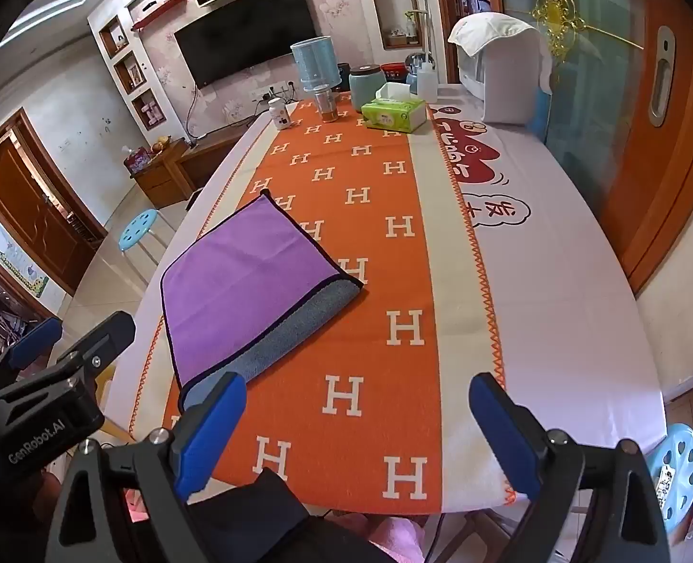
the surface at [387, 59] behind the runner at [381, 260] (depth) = 124.0 cm
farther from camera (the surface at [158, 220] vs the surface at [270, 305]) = The surface at [158, 220]
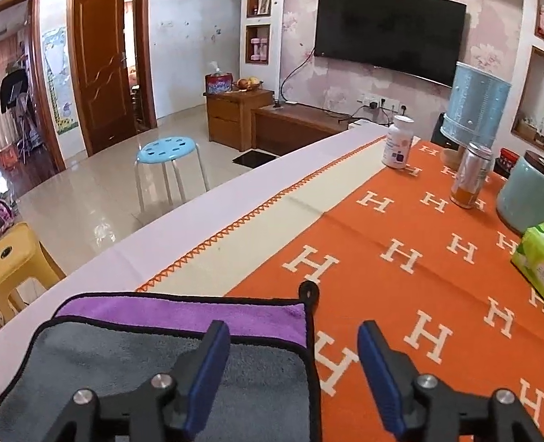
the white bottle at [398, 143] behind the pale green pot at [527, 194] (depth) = 15.3 cm
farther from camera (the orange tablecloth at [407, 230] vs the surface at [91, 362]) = The orange tablecloth at [407, 230]
